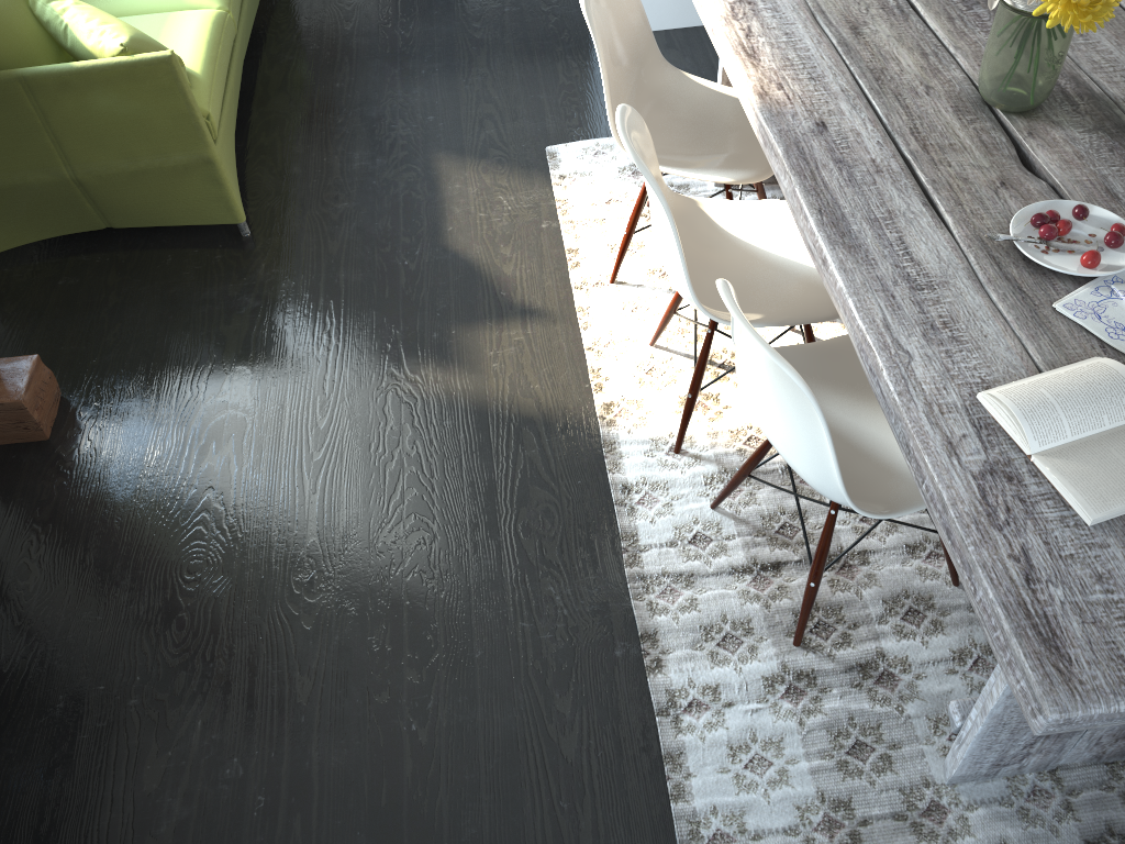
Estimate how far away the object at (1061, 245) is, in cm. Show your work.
Endpoints: (1018, 239), (1103, 248)
True size ≈ 14.2 cm
Size in the image = √((1103 − 1018)² + (248 − 239)²) = 85 px
Focal length ≈ 970 px
Distance from the camera = focal length × true size ÷ size in the image = 970 × 14.2 ÷ 85 = 162.0 cm
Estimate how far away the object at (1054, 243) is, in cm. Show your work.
Endpoints: (990, 238), (1104, 247)
True size ≈ 19.0 cm
Size in the image = √((1104 − 990)² + (247 − 238)²) = 114 px
Distance from the camera = focal length × true size ÷ size in the image = 970 × 19.0 ÷ 114 = 161.7 cm
